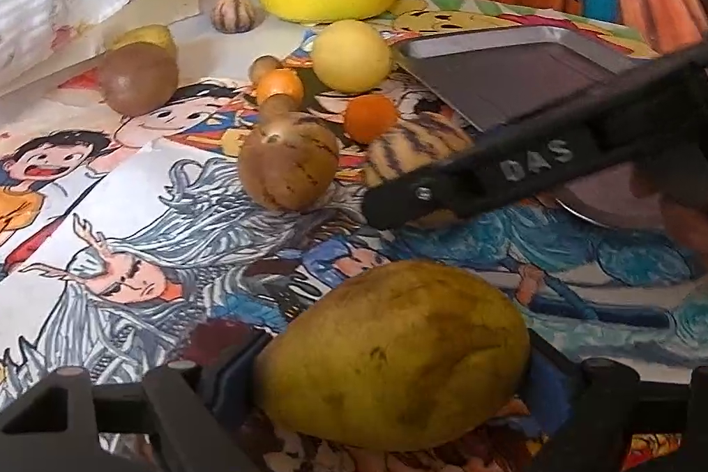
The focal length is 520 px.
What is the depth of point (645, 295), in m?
0.201
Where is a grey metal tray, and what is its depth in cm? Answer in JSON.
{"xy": [492, 74], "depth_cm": 41.6}
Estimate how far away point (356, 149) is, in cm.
31.5
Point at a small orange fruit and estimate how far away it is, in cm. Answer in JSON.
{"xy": [368, 115], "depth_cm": 30.6}
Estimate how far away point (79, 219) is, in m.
0.230
